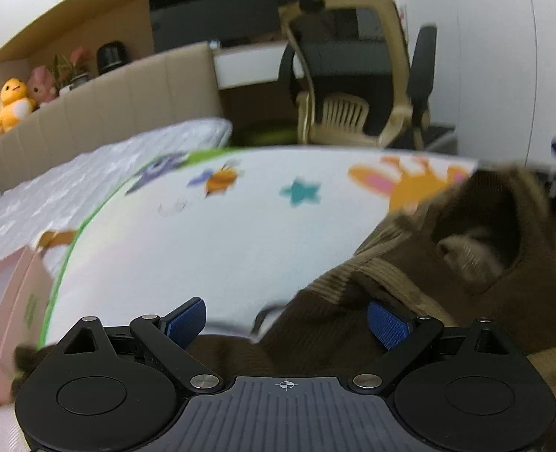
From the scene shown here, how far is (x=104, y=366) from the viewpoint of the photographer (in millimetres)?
59

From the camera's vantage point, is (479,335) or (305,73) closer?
(479,335)

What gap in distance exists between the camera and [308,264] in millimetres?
225

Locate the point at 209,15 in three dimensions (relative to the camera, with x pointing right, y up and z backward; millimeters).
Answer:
(-368, 1107, -1110)

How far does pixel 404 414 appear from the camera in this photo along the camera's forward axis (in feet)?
0.149

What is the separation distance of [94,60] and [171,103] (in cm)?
85.2

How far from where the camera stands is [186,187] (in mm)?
328

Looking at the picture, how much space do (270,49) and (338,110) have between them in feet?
1.366

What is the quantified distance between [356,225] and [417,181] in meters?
0.117

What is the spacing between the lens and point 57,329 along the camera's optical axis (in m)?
0.190

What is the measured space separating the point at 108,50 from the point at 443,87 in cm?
172.8

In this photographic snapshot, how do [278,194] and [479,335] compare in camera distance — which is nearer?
[479,335]

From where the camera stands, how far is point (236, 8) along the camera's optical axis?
111.0 cm

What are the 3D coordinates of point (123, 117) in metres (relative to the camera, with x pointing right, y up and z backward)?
(-0.654, 0.460, -0.977)

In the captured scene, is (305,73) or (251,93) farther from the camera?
(251,93)

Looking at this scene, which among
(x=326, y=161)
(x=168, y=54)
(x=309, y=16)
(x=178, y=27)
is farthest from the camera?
(x=178, y=27)

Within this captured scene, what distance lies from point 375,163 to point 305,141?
26.02 inches

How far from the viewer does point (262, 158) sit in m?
0.360

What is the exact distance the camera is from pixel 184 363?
0.223 feet

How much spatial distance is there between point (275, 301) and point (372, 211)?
13.8cm

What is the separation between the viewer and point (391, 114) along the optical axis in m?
0.677

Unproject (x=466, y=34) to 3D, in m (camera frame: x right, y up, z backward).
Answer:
(0.667, 0.699, -0.638)

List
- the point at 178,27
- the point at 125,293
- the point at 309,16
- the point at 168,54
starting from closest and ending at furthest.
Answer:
the point at 125,293
the point at 309,16
the point at 168,54
the point at 178,27
